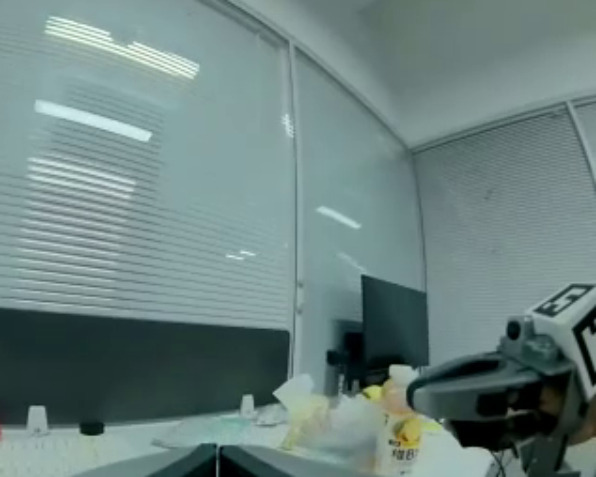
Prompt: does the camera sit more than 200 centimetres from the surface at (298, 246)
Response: Nope.

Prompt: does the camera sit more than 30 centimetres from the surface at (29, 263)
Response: Yep.

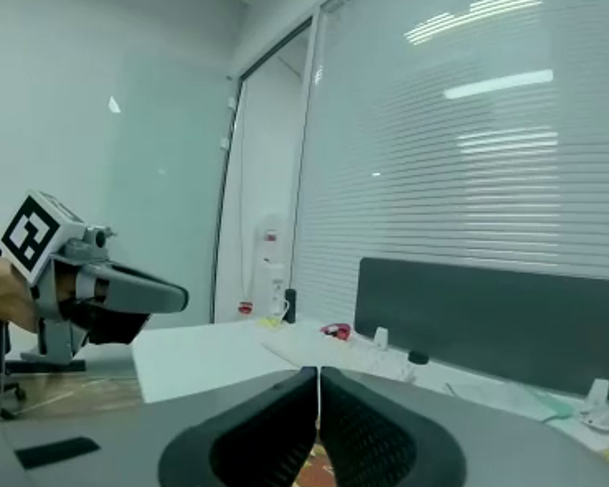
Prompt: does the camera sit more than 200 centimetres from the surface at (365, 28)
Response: Nope.

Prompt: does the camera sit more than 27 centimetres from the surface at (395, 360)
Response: Yep.

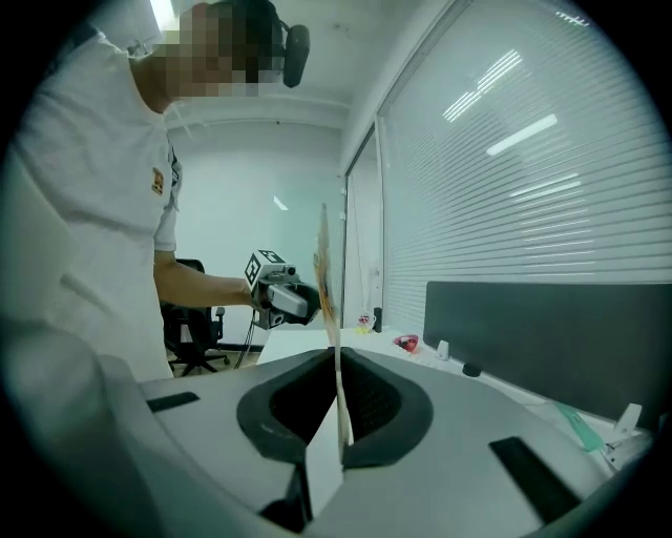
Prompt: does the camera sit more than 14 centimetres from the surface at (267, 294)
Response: Yep.

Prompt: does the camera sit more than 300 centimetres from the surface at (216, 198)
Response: Nope.

